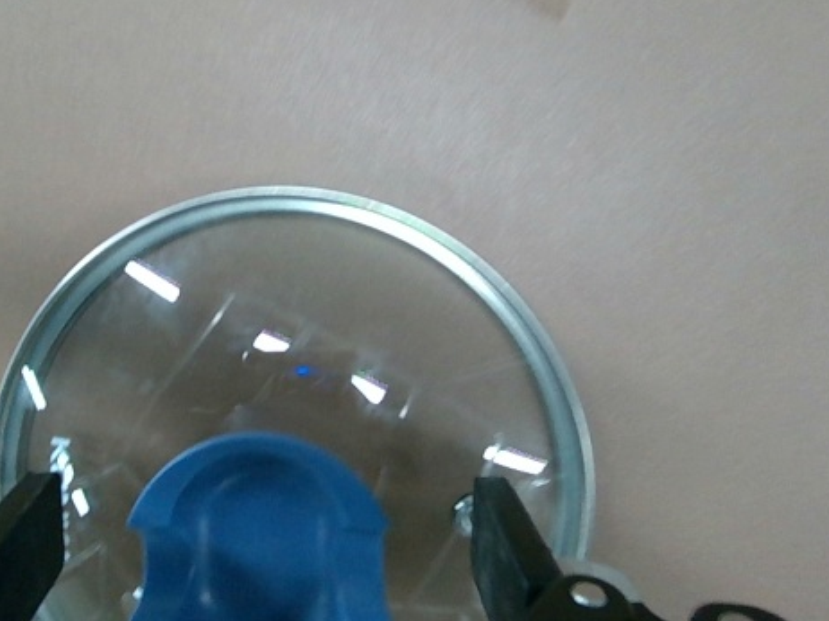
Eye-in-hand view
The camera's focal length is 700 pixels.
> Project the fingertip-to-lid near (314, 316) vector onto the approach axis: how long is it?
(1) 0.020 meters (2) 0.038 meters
(2) 0.038 meters
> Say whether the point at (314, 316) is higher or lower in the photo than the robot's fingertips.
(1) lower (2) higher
(2) higher
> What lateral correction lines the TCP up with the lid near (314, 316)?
Right: 0.010 meters.
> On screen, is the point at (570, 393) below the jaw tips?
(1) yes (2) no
(2) no
